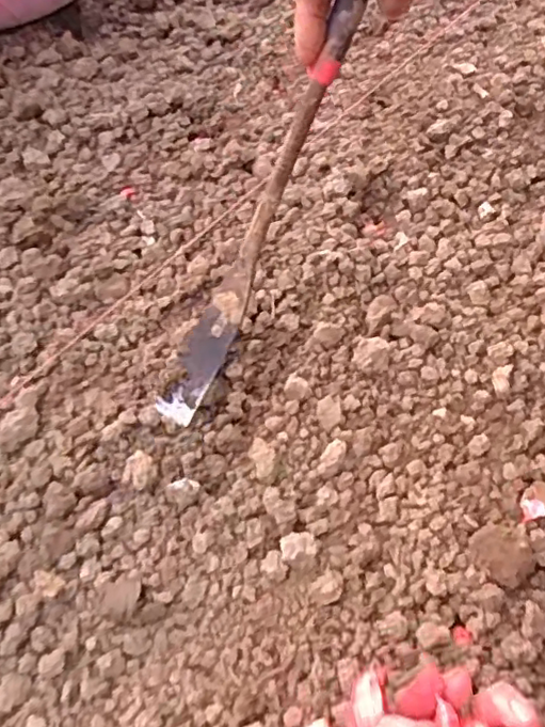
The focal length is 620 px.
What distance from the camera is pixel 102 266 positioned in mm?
530

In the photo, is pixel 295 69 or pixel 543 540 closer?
pixel 543 540

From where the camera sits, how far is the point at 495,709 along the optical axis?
0.334 meters

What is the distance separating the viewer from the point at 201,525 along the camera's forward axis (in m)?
0.455

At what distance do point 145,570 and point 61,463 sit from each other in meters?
0.094

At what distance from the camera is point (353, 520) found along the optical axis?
1.499ft

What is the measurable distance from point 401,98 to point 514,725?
50.1 cm

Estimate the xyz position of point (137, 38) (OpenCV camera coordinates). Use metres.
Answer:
(-0.148, -0.352, 0.640)

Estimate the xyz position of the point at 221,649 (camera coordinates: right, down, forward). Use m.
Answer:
(-0.026, 0.166, 0.436)

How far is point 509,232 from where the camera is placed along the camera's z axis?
512 millimetres

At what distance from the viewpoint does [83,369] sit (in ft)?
1.653

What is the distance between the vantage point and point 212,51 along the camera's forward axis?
0.627 meters

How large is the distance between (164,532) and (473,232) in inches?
13.04

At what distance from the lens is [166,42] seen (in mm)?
635

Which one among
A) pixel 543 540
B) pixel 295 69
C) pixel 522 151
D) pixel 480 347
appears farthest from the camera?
pixel 295 69

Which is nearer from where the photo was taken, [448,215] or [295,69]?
[448,215]

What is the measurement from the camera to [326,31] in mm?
275

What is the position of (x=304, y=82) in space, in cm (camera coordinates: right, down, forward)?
(3.1, -28.7, 59.3)

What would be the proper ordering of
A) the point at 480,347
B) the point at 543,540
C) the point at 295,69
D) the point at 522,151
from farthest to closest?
1. the point at 295,69
2. the point at 522,151
3. the point at 480,347
4. the point at 543,540

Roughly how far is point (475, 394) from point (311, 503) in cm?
14.3

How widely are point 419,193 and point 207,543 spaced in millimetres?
321

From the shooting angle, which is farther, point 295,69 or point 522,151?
point 295,69

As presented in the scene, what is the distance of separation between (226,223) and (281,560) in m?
0.273
